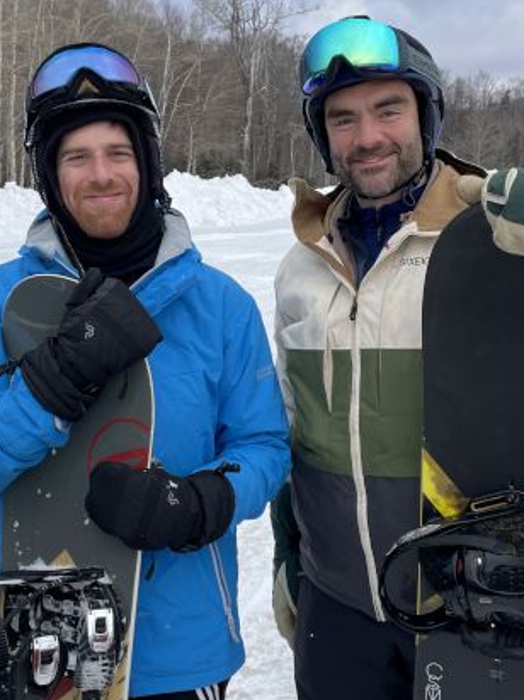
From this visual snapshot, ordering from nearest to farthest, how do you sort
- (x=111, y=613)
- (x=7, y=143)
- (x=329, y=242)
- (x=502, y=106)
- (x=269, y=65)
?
(x=111, y=613) → (x=329, y=242) → (x=7, y=143) → (x=269, y=65) → (x=502, y=106)

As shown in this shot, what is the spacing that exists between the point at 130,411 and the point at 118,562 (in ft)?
1.01

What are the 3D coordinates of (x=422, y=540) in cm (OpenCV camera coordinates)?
(30, 35, 162)

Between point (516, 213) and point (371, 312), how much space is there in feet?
1.29

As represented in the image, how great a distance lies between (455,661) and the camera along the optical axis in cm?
184

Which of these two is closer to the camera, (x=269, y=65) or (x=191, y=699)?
(x=191, y=699)

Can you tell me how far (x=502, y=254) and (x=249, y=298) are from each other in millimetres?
566

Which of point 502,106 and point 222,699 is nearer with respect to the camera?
point 222,699

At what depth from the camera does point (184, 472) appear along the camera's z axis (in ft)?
5.96

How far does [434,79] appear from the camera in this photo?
6.66 ft

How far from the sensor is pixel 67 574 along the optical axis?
1.67 m

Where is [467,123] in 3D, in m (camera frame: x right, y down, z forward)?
(13.51, -14.98, 56.11)

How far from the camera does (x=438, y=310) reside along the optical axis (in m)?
1.82

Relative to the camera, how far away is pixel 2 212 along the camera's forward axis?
17175 mm

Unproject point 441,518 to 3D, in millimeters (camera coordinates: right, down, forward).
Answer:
(380, 355, 1836)

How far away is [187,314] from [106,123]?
0.46 m

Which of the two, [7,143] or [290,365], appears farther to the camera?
[7,143]

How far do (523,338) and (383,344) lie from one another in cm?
30

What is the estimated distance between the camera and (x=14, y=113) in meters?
25.9

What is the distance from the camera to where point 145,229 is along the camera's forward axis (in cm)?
190

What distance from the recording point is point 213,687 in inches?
70.4

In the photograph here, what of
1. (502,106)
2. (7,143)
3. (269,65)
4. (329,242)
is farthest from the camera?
(502,106)

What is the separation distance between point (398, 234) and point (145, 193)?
0.57m
